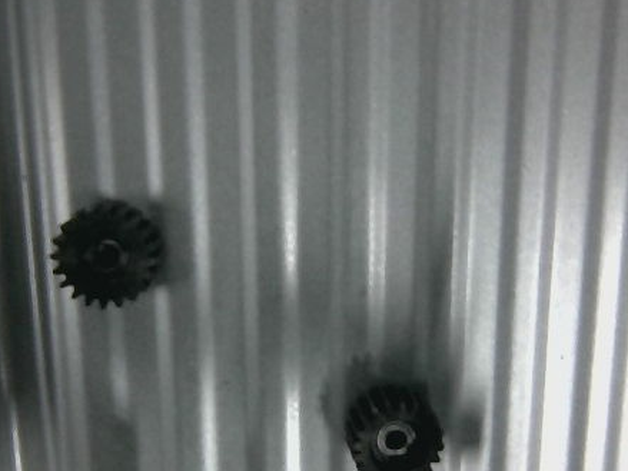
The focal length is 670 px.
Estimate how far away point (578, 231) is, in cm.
15.6
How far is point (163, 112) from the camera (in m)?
0.144
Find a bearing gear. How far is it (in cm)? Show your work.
Pixel: (109, 254)
Endpoints: (61, 226), (152, 281)
Size in the image = sqrt((152 - 61)^2 + (281 - 226)^2) = 106 px
Physical size ≈ 2.1 cm
Distance = focal length * physical size / size in the image = 670 * 2.1 / 106 = 13.3 cm
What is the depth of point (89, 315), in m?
0.151
